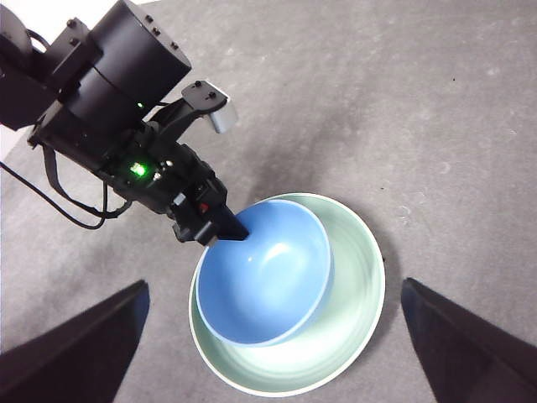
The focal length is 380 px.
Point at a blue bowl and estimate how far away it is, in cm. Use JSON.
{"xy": [262, 285], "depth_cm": 38.0}
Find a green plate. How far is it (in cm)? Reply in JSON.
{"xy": [294, 367], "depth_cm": 34.3}
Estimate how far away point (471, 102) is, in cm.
42.0
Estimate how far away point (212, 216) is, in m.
0.334
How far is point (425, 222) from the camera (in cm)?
36.8
